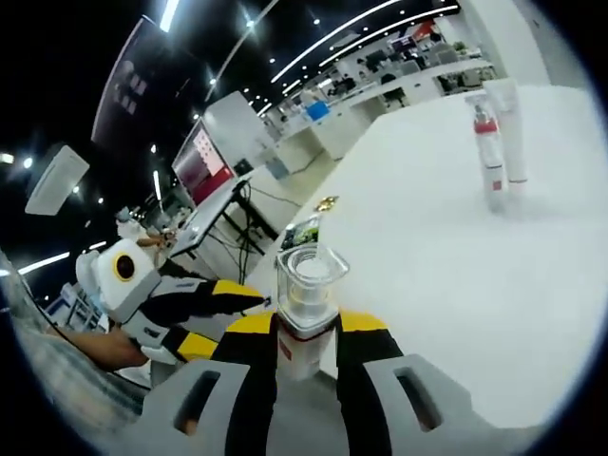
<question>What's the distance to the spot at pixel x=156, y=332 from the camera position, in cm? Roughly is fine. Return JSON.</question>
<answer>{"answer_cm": 11}</answer>
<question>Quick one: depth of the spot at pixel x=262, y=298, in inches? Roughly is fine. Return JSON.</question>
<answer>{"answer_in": 6}</answer>
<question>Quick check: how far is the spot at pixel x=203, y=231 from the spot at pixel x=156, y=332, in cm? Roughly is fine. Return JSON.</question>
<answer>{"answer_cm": 36}</answer>
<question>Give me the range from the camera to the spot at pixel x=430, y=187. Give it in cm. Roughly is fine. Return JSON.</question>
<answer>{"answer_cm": 34}</answer>
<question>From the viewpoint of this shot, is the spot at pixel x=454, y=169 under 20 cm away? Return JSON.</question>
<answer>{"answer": false}</answer>
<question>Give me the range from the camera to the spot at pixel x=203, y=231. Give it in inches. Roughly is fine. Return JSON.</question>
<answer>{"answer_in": 17}</answer>
